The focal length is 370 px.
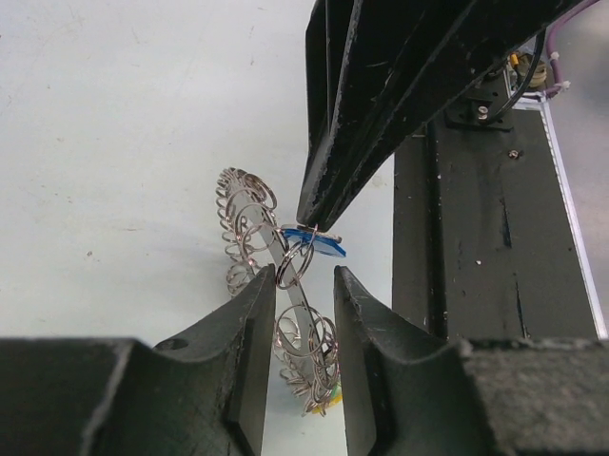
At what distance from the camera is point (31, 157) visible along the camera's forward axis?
34.6cm

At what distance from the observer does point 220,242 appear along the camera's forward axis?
0.313 m

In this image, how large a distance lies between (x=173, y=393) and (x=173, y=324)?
0.821 feet

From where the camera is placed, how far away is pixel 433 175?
0.361 metres

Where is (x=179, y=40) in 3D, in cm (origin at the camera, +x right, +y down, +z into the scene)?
(-15.2, -22.6, 43.6)

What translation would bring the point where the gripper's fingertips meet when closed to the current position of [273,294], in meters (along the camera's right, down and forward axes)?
(-0.011, 0.006, -0.010)

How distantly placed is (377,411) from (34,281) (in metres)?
0.320

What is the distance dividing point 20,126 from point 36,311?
0.654 feet

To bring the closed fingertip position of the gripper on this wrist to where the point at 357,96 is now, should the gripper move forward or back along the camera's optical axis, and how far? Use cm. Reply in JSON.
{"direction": "back", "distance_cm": 4.9}

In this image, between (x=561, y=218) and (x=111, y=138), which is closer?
(x=561, y=218)

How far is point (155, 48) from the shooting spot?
0.427 metres

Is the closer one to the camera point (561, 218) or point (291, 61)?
point (561, 218)

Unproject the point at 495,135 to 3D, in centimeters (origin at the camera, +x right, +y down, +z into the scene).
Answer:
(19.2, -9.8, 37.8)

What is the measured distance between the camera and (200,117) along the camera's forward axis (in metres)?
0.379

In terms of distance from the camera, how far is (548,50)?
0.448m

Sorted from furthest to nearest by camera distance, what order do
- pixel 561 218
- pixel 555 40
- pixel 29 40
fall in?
pixel 555 40
pixel 29 40
pixel 561 218

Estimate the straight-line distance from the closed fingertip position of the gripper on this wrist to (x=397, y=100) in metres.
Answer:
0.077

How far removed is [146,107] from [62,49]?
14.2cm

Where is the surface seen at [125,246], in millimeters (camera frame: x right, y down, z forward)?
(-152, 13, 307)

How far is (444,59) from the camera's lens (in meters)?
0.090

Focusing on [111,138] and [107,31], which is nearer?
[111,138]

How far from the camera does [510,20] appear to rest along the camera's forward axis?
0.083 meters

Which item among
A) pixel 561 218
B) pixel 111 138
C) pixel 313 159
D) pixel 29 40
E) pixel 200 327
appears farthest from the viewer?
pixel 29 40

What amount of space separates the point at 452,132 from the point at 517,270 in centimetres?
15.4

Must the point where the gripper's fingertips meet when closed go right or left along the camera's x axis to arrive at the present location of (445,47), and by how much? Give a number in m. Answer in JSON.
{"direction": "right", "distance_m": 0.035}

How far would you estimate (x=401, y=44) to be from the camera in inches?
3.56

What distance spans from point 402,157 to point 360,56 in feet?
0.970
